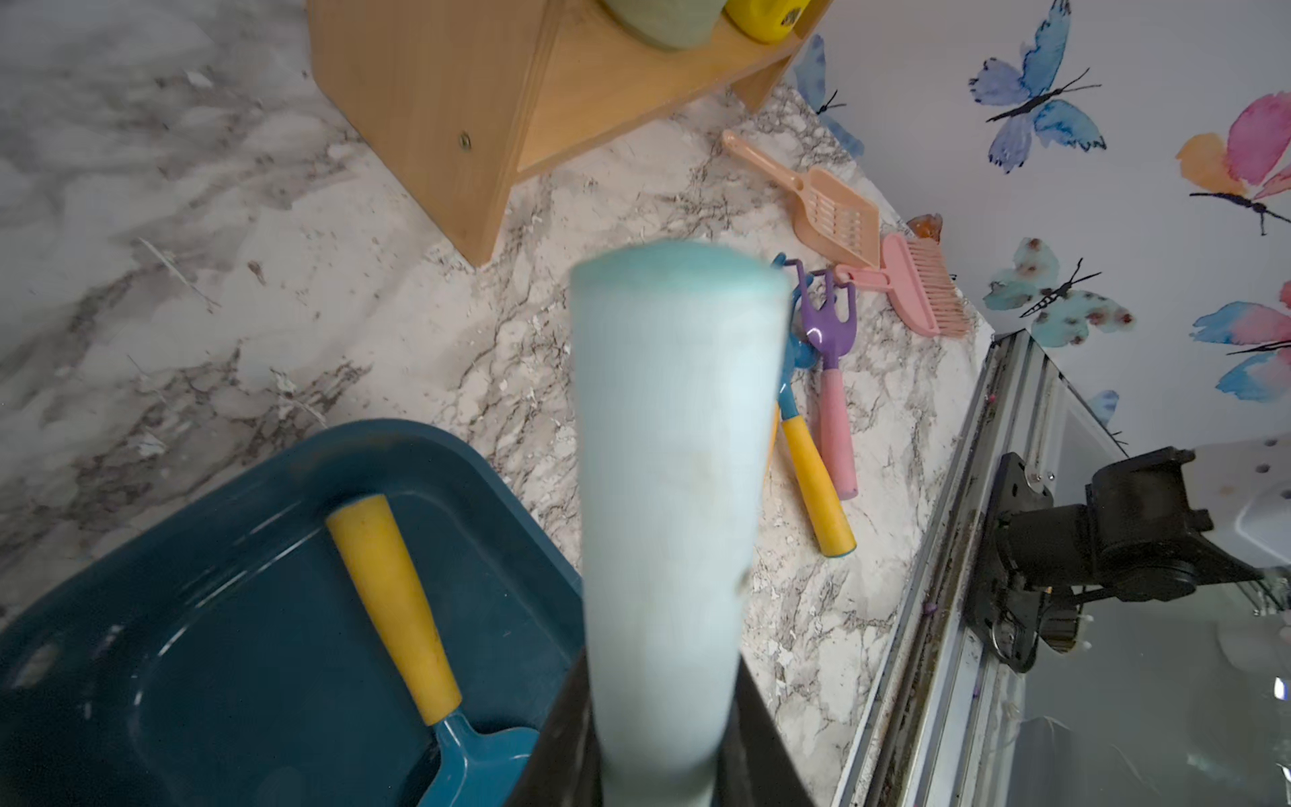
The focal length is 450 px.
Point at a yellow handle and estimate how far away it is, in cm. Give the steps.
Pixel: (365, 530)
Opposite edges: (352, 502), (443, 718)
Size in the image = √((443 - 352)² + (718 - 502)²) = 234 px
Physical size ≈ 10.1 cm
Distance = focal length · physical size / size in the image = 450 · 10.1 / 234 = 19.4 cm
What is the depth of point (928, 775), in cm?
31.8
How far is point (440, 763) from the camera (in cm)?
21.0
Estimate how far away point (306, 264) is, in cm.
25.3
